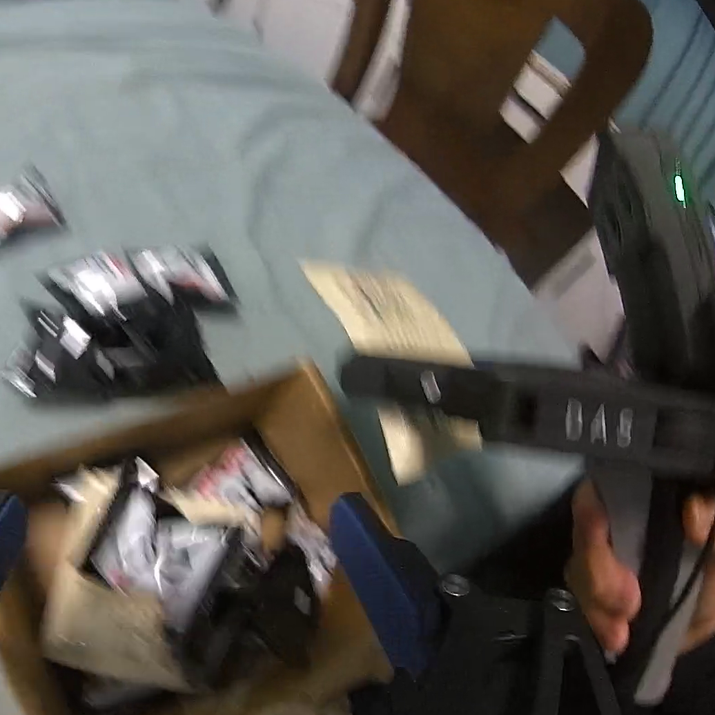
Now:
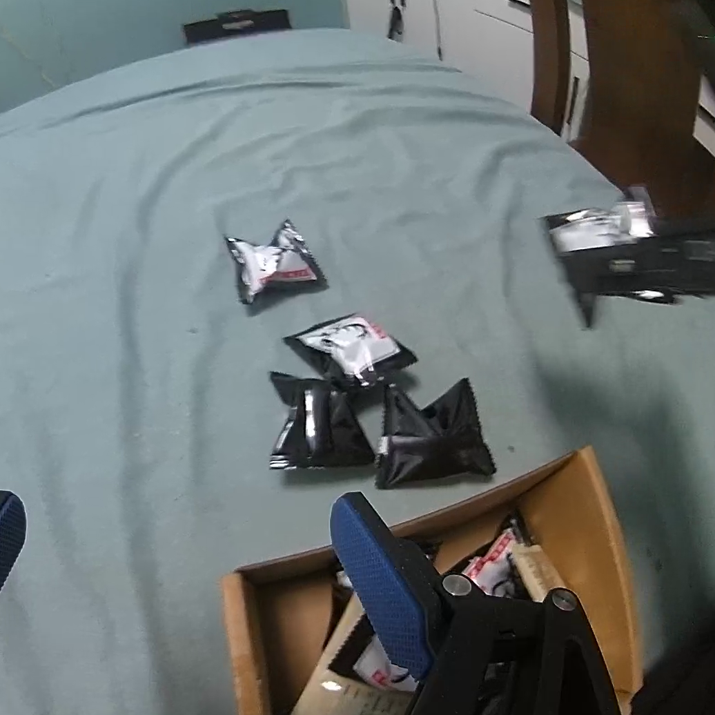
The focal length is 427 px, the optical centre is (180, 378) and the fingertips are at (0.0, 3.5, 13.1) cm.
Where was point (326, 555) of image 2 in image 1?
[41, 463]
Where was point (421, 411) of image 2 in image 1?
[145, 336]
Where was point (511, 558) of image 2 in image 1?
[239, 463]
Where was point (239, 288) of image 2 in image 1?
out of view
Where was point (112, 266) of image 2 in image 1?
out of view
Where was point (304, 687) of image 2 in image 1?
[48, 596]
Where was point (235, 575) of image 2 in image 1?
out of view
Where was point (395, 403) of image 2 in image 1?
[118, 329]
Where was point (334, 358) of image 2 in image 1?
[76, 295]
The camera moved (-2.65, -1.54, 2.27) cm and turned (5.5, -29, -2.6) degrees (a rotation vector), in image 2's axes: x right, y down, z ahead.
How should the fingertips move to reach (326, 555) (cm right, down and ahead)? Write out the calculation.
Match in image 1: (41, 463)
Lens distortion: too large to triangulate
Depth ≈ 14.9 cm
Right of the camera ≈ 5.7 cm
Down from the camera ≈ 6.9 cm
Offset = (right, down, depth) - fingertips = (5.7, 6.9, 14.9) - (0.0, 3.5, 13.1) = (5.7, 3.4, 1.8) cm
Is that point where the fingertips would close? no
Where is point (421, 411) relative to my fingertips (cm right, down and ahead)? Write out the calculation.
Match in image 1: (145, 336)
Lens distortion: too large to triangulate
Depth ≈ 20.4 cm
Right of the camera ≈ 13.0 cm
Down from the camera ≈ 1.8 cm
Offset = (right, down, depth) - fingertips = (13.0, 1.8, 20.4) - (0.0, 3.5, 13.1) = (13.0, -1.7, 7.3) cm
Is that point where the fingertips would close? no
